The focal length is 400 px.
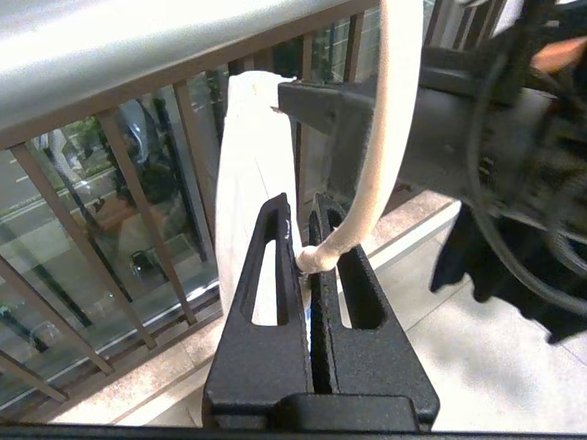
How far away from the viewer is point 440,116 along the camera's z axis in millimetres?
195

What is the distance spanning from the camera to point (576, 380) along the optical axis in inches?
50.24

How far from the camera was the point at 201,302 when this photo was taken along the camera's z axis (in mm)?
1134

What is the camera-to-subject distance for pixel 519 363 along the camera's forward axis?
1.31 meters

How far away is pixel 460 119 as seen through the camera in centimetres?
19.2

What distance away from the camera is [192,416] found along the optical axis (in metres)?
1.21

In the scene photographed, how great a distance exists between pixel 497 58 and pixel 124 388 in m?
1.14

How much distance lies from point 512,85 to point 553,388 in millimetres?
1405

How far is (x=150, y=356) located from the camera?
1.07 meters

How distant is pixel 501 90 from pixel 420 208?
3.899 feet

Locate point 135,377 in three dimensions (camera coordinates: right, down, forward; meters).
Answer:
(-0.431, 0.430, 1.053)

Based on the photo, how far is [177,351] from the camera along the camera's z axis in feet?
3.60

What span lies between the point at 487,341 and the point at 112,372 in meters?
1.17

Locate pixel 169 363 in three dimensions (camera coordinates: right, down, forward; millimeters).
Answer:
(-343, 399, 1079)
